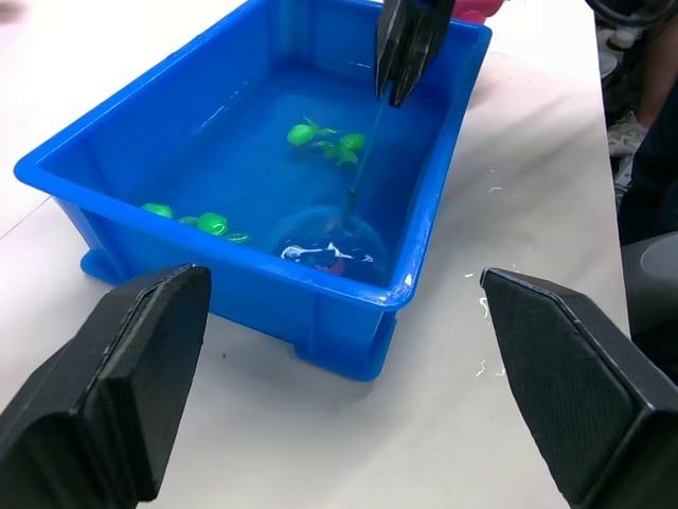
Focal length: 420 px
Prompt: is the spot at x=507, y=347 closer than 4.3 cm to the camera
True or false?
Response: False.

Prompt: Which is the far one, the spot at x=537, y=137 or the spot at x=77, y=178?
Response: The spot at x=537, y=137.

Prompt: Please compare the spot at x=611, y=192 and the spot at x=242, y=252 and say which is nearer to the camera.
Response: The spot at x=242, y=252.

